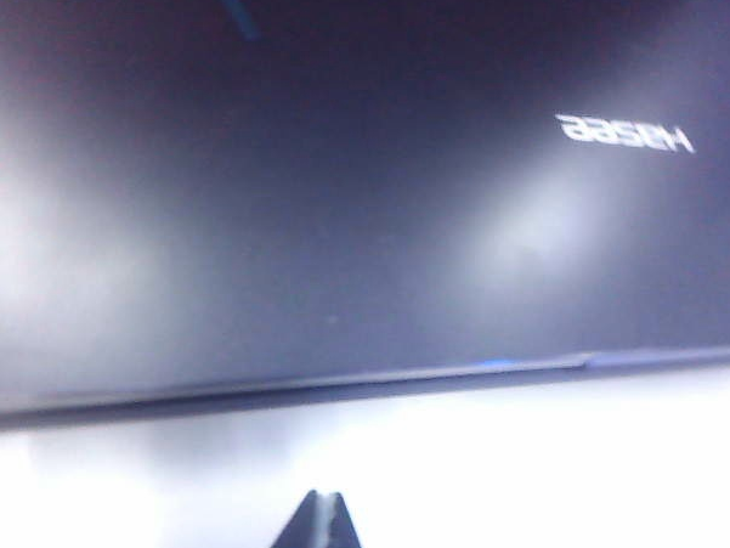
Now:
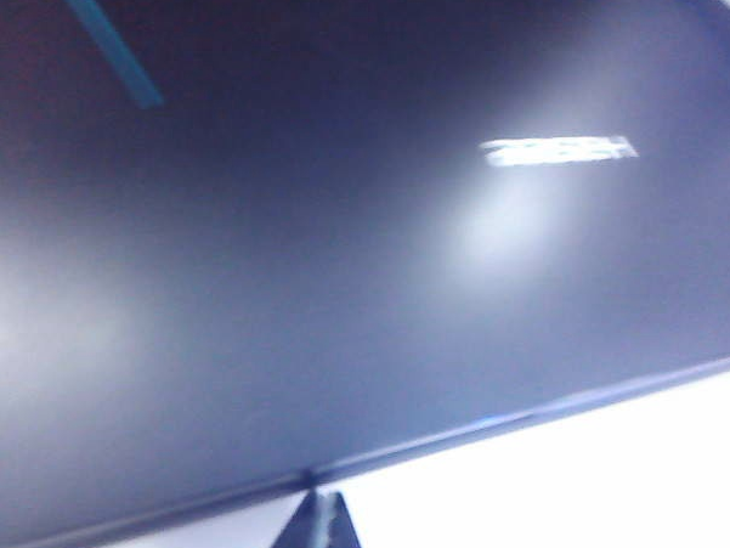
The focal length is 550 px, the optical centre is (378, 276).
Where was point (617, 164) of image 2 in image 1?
[673, 159]
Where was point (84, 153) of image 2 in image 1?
[179, 79]
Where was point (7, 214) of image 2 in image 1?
[108, 122]
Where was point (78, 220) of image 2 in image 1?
[170, 136]
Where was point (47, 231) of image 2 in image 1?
[143, 142]
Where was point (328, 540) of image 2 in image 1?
on the gripper
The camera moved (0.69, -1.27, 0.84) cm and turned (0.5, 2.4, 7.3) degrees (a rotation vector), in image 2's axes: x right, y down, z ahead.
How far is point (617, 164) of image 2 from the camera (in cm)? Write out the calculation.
Same point in image 1: (673, 159)
Lens distortion: small
Corrected for the turn = (673, 159) rotated by (-0.5, -2.4, -7.3) degrees = (627, 132)
Parallax in y = 132 - 164 = -32 px
Pixels from centre = 132 - 276 = -144 px
Depth = (focal length * move down - pixels from centre * move ahead) / parallax = (550 * (-1.27) - (-144) * 0.84) / (-32) = (-698.5 - (-120.96)) / (-32) = -577.54 / (-32) = 18.0 cm
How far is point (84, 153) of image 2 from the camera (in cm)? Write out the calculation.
Same point in image 1: (179, 79)
Lens distortion: small
Corrected for the turn = (179, 79) rotated by (-0.5, -2.4, -7.3) degrees = (130, 110)
Parallax in x = 130 - 84 = 46 px
Pixels from centre = 130 - 378 = -248 px
Depth = (focal length * move right - pixels from centre * move ahead) / parallax = (550 * 0.69 - (-248) * 0.84) / 46 = (379.5 - (-208.32)) / 46 = 587.82 / 46 = 12.8 cm
